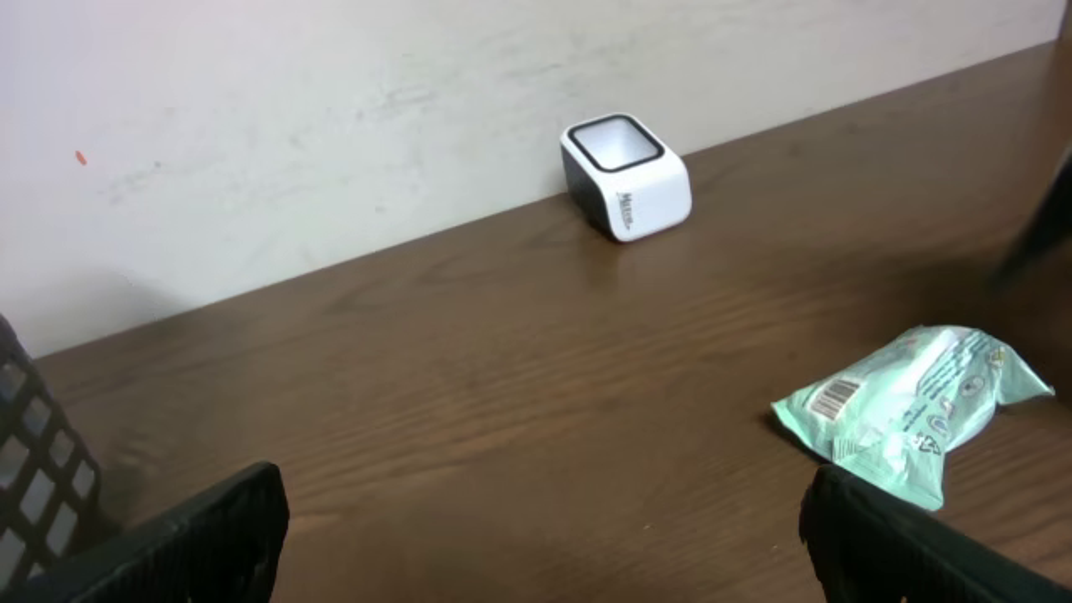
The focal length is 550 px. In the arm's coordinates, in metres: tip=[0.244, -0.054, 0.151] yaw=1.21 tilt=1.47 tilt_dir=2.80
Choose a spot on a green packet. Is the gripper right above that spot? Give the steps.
Green packet: pixel (907, 404)
Going straight down, the gripper lands: below the image
Error right in the image: about 0.166 m
Error up in the image: about 0.143 m
Image right, in the arm's axes = (cos(yaw), sin(yaw)) = (cos(1.21), sin(1.21)) = (0.353, 0.936)
Image up, in the arm's axes = (-sin(yaw), cos(yaw)) = (-0.936, 0.353)
Move = error right * image right + error up * image up = 0.166 * (0.353, 0.936) + 0.143 * (-0.936, 0.353) = (-0.075, 0.206) m
New position = tip + move = (0.244, -0.054) + (-0.075, 0.206) = (0.169, 0.152) m
Length of the move = sqrt((-0.075)^2 + 0.206^2) = 0.219 m
Lined up (within 0.02 m)? 0.219 >= 0.02, so no
